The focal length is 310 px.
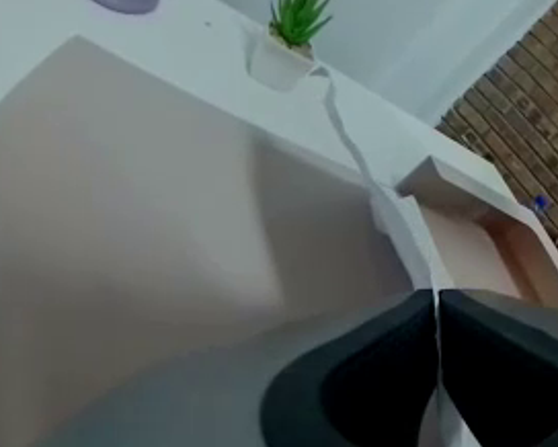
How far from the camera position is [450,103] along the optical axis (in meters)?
0.94

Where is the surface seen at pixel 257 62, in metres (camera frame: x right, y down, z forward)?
(-0.028, -0.138, 0.266)

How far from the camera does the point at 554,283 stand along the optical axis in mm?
253

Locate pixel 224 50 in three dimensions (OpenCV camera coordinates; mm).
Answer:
(-61, -155, 279)

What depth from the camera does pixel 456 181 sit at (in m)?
0.26

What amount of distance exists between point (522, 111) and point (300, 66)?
944 millimetres

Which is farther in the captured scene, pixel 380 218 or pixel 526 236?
pixel 526 236

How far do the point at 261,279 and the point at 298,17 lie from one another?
0.21m

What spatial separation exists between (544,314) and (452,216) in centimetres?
26.4

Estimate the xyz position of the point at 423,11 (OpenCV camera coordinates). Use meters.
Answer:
(0.348, -0.580, 0.651)

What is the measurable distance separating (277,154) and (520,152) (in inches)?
38.89

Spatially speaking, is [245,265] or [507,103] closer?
[245,265]

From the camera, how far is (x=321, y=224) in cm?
22.2

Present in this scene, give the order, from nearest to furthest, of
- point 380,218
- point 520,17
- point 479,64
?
point 380,218 → point 520,17 → point 479,64

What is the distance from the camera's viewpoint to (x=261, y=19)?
0.53 m

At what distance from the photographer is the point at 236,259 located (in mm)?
180

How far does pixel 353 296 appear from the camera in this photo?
0.654 ft

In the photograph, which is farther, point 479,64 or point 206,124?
point 479,64

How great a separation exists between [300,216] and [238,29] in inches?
9.08

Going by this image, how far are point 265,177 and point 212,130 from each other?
0.05 metres

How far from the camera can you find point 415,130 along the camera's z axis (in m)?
0.43

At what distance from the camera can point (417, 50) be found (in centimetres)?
79.2

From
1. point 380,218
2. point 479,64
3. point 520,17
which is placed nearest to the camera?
point 380,218
